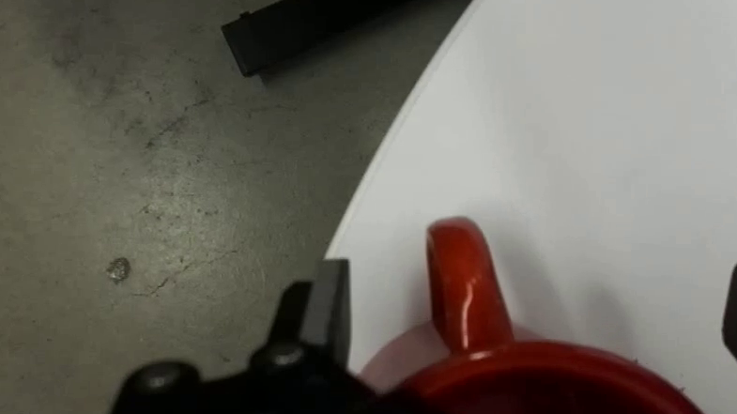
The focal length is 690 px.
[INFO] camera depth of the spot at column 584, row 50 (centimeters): 20.7
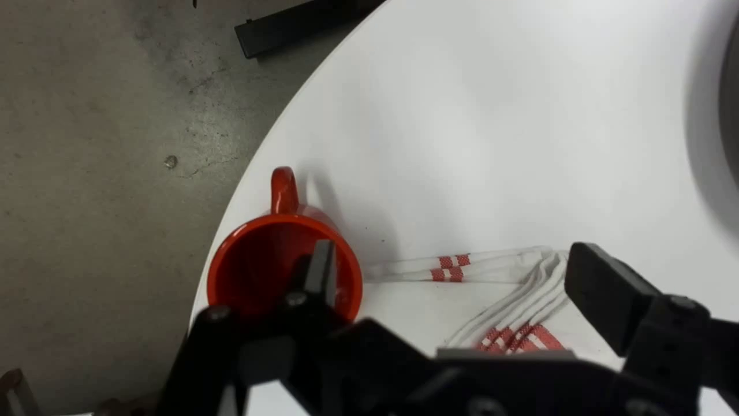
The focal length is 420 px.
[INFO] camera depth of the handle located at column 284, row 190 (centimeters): 25.7
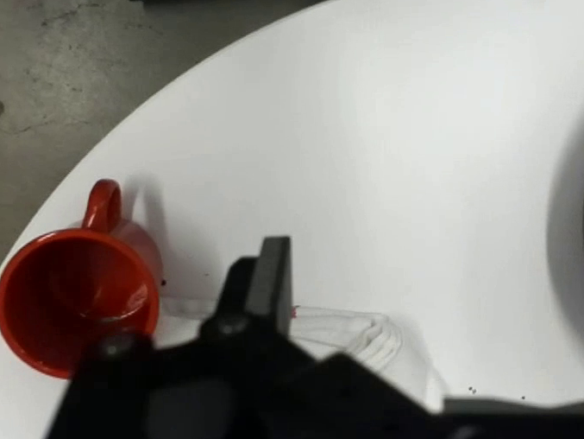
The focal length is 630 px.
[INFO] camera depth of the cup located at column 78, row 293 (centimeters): 44.3
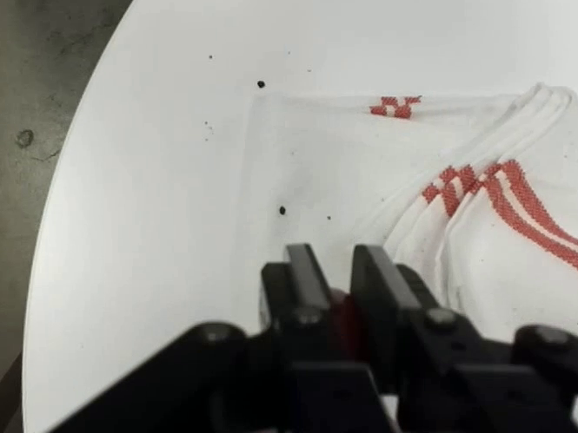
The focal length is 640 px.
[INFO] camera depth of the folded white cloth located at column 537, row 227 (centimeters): 38.0
